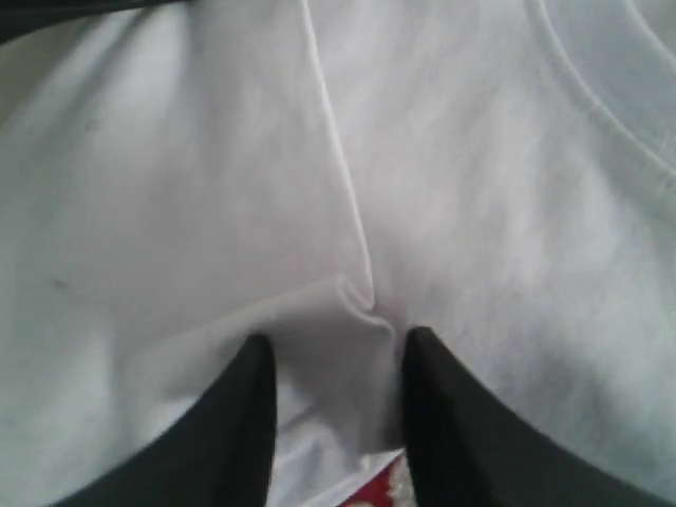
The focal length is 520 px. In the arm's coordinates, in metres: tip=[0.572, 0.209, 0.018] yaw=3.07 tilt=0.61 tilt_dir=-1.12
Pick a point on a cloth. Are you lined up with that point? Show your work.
Cloth: pixel (217, 164)
Spot straight below the gripper: (349, 375)
Error right in the picture: about -0.039 m
Error up in the picture: about 0.055 m
Picture right, in the arm's axes = (cos(yaw), sin(yaw)) = (cos(3.07), sin(3.07)) = (-0.997, 0.072)
Picture up, in the arm's axes = (-sin(yaw), cos(yaw)) = (-0.072, -0.997)
Move = error right * picture right + error up * picture up = -0.039 * (-0.997, 0.072) + 0.055 * (-0.072, -0.997) = (0.035, -0.058) m
New position = tip + move = (0.572, 0.209) + (0.035, -0.058) = (0.607, 0.151) m
Length of the move = sqrt(0.035^2 + (-0.058)^2) = 0.068 m
Lined up (within 0.02 m)? 0.068 >= 0.02, so no
